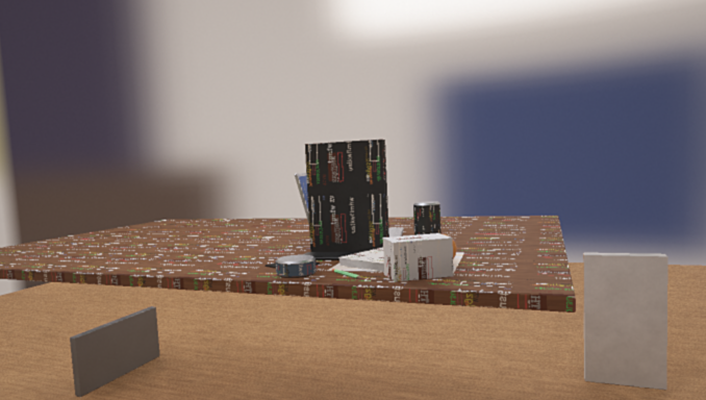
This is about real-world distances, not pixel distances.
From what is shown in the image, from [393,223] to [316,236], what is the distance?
2.197 ft

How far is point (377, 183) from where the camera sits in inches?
50.21

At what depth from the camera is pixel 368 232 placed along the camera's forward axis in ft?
4.229

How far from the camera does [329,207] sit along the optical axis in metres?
1.304

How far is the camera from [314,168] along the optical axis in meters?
1.304

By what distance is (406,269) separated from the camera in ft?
3.185

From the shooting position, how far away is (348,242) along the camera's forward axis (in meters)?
1.301

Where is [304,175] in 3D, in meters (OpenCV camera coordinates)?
(-0.141, -0.071, 1.483)

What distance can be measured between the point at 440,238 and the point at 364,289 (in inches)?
6.96

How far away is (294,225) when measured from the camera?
6.636ft

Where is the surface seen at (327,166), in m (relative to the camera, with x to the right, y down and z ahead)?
(-0.065, -0.085, 1.297)

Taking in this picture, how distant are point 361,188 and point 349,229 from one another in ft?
0.363

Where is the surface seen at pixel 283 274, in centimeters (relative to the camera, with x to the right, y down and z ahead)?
(-14.3, 15.4, 104.4)

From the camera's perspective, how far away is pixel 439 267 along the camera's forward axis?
986mm

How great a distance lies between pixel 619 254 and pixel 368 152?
1649 mm

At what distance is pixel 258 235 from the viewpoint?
174.8 centimetres
